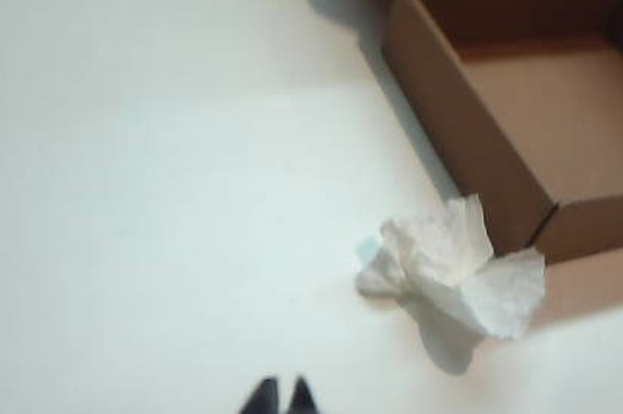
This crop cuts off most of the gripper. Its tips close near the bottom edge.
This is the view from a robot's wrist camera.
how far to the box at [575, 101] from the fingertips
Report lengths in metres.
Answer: 0.42 metres
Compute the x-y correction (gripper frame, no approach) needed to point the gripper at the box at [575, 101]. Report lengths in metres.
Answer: 0.16 metres to the right; 0.13 metres down
